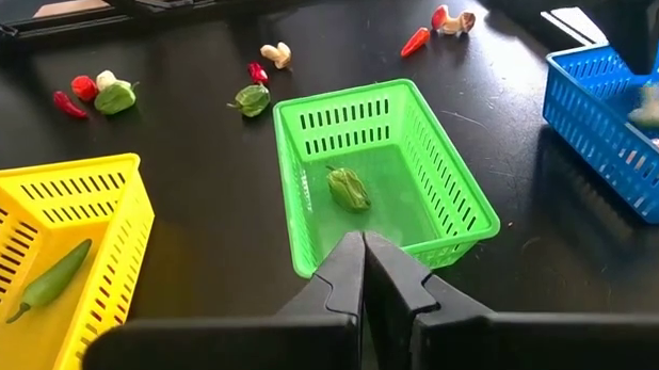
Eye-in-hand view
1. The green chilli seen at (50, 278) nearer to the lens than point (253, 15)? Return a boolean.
true
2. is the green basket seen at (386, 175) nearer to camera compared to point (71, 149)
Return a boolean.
true
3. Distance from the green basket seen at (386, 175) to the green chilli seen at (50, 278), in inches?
10.1 in
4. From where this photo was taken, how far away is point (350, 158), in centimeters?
30.6 cm
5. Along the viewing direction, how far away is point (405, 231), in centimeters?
25.5 cm
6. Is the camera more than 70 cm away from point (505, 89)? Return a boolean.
false
